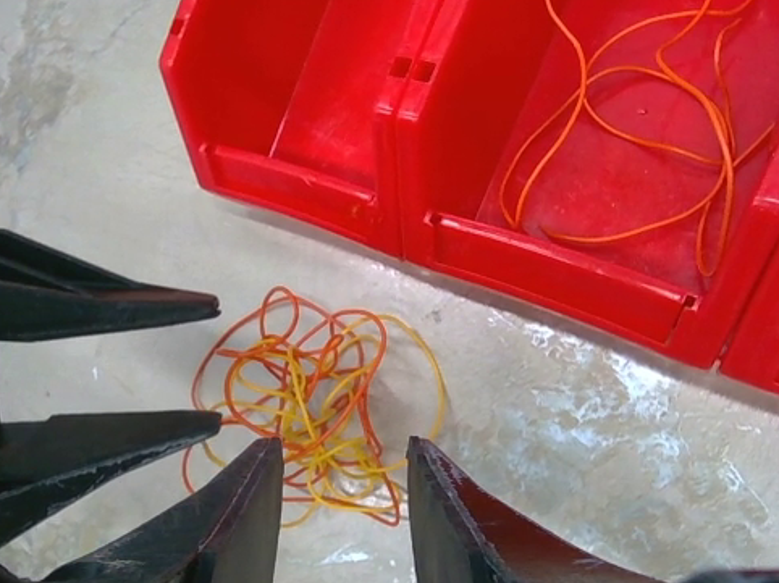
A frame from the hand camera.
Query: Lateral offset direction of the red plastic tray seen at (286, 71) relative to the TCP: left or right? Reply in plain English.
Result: To bring the tool in line with the red plastic tray seen at (286, 71), nudge it left.
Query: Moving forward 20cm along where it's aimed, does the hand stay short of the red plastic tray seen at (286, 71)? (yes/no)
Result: Yes
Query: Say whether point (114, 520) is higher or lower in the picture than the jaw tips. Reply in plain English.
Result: Point (114, 520) is lower in the picture.
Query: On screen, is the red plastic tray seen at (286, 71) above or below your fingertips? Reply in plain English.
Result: In the photo, the red plastic tray seen at (286, 71) is above the fingertips.
